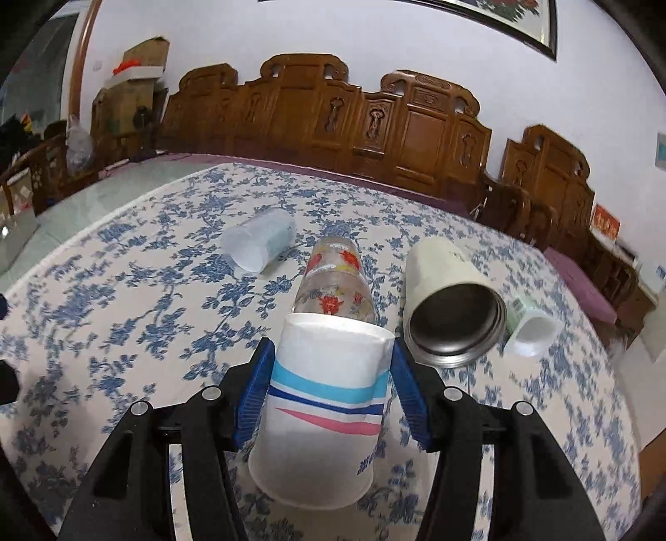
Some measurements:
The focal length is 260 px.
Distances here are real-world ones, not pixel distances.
Q1. Estimate the distance that separates pixel (247,280) and pixel (357,420). Roughly is fine. Say it as you would aloud.
A1. Twenty-one centimetres.

Q2. At what distance from the camera does the cream steel-lined tumbler appear? Roughly is fine. Say it as you would aloud.
A2. Twenty-two centimetres.

Q3. Point to a white paper cup.
A3. (329,399)

Q4. Checking: how far is pixel (463,236) from my camera right now? Roughly is fine. Say it as you would aloud.
A4. Forty-nine centimetres.

